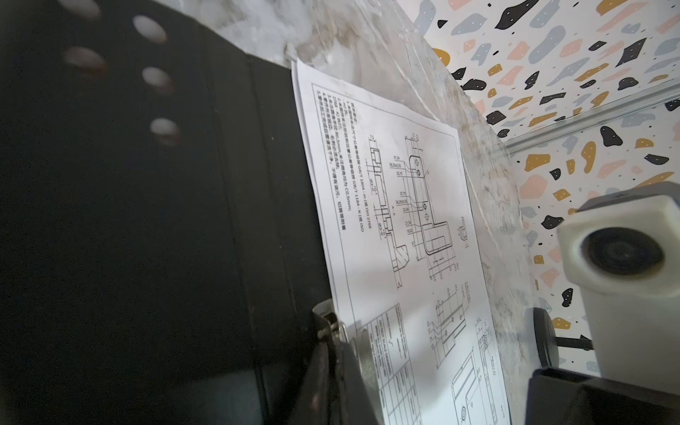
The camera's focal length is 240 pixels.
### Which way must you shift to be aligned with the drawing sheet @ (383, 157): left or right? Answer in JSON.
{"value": "right"}

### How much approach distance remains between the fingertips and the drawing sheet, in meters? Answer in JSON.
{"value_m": 0.096}

